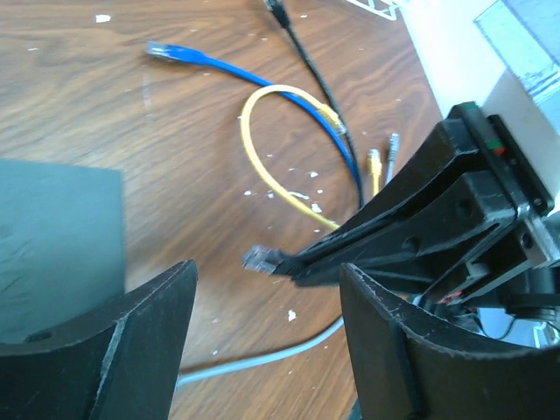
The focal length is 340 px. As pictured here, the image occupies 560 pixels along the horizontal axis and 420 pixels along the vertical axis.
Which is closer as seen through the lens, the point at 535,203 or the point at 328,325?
the point at 535,203

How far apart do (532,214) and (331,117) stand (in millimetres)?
275

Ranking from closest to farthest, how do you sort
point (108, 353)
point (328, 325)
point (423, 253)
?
point (108, 353), point (423, 253), point (328, 325)

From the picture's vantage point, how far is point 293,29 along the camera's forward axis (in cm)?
37.0

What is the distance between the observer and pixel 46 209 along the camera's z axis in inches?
6.69

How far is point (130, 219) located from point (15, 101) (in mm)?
90

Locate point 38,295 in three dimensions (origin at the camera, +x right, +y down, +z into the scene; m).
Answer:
(-0.119, 0.040, 0.162)

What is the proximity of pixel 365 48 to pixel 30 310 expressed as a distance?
18.77 inches

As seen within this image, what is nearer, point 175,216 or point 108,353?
point 108,353

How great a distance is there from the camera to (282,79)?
34.3cm

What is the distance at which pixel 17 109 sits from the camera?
0.189m

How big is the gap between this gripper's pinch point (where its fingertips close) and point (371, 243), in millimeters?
61

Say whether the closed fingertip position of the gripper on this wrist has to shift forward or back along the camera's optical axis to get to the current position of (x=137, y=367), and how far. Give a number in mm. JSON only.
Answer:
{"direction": "back", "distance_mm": 62}

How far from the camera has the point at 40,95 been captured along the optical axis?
198mm

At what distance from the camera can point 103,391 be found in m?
0.070

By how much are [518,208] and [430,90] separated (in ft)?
1.855

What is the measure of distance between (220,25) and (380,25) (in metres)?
0.321

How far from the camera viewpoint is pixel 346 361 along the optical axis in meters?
0.338

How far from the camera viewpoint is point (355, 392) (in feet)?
1.116

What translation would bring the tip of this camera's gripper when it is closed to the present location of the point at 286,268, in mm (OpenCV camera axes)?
(9, 7, 46)

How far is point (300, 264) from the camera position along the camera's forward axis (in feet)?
0.667

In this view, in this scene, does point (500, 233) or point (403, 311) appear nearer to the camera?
point (403, 311)

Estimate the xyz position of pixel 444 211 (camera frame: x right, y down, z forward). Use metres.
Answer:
(0.068, -0.001, 0.146)

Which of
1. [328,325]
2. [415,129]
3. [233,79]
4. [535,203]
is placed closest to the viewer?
[535,203]

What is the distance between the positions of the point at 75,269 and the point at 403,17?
2.082ft

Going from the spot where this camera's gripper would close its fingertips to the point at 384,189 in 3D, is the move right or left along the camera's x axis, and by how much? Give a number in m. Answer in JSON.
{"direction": "right", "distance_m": 0.060}

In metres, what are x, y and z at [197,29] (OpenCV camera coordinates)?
(-0.074, -0.153, 0.282)
